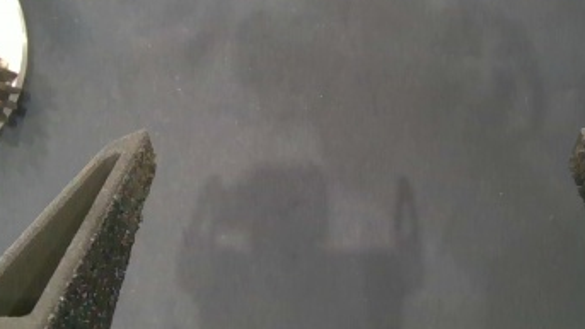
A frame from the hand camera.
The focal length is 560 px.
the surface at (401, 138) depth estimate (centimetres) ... 29.9
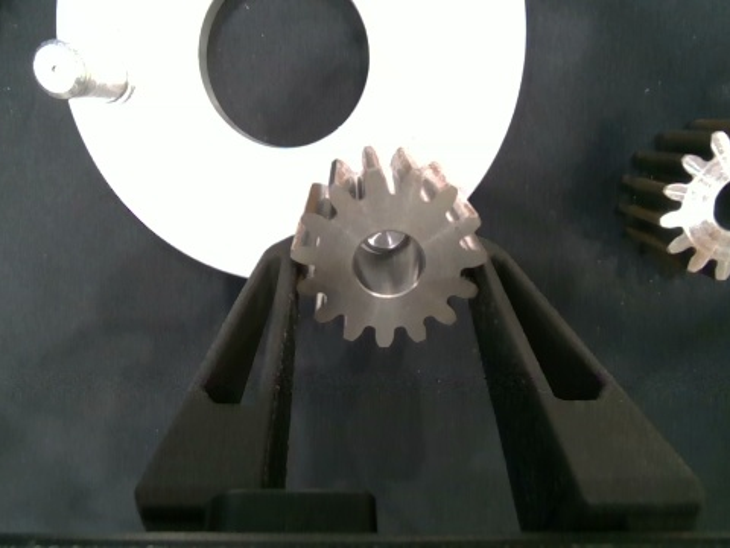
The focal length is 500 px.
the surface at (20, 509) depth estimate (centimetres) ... 20.5
